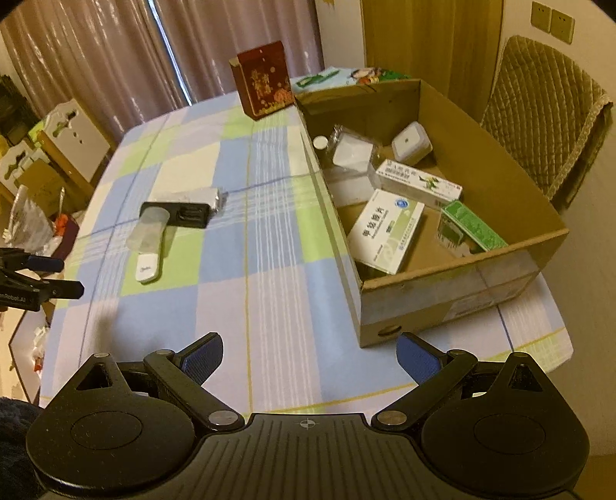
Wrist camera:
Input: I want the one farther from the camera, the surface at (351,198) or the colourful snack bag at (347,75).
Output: the colourful snack bag at (347,75)
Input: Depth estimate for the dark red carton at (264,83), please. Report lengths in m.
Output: about 0.520 m
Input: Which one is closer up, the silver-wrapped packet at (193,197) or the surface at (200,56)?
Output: the silver-wrapped packet at (193,197)
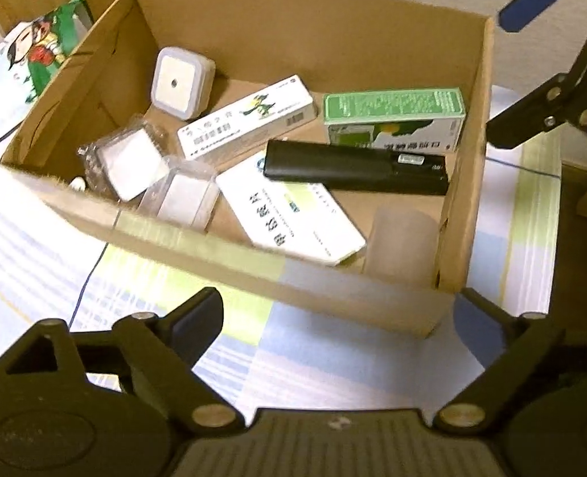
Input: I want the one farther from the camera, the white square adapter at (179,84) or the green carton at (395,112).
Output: the white square adapter
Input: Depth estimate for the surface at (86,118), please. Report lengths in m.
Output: about 0.346 m
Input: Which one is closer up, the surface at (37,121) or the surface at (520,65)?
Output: the surface at (37,121)
